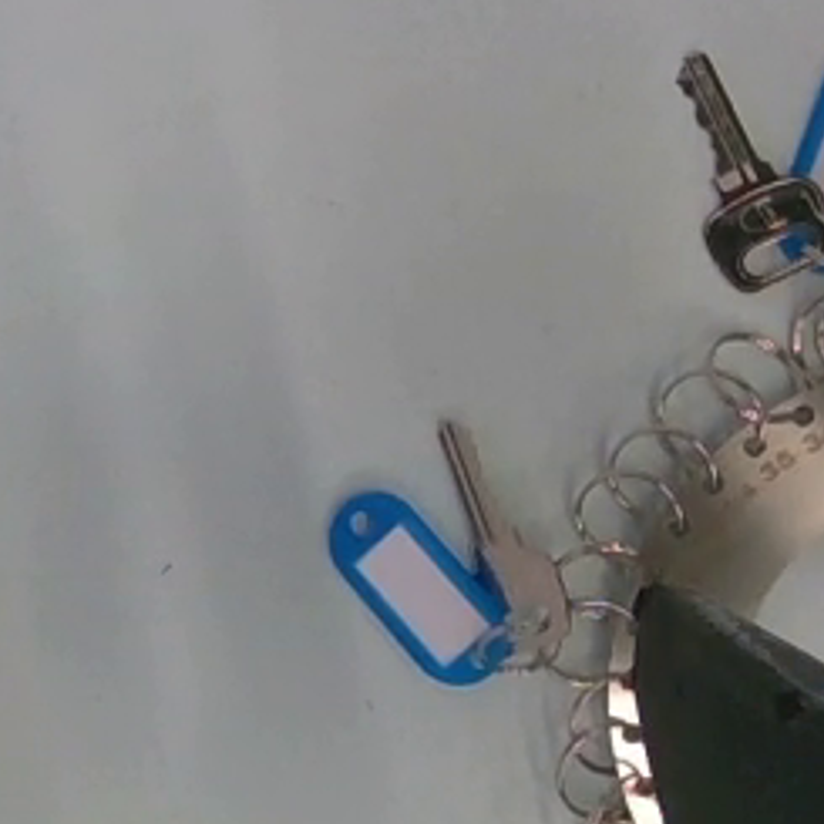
(1) With the gripper camera view in mind, would the blue tag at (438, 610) be wider than 0.041 m?
1: Yes
2: No
Solution: 2
(2) In this wrist-camera shot, is the blue tag to the right or the left of the bare silver key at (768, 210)?
1: right
2: left
Solution: 2
(3) On screen, relative to the bare silver key, is the blue tag up or down?
1: up
2: down
Solution: 2
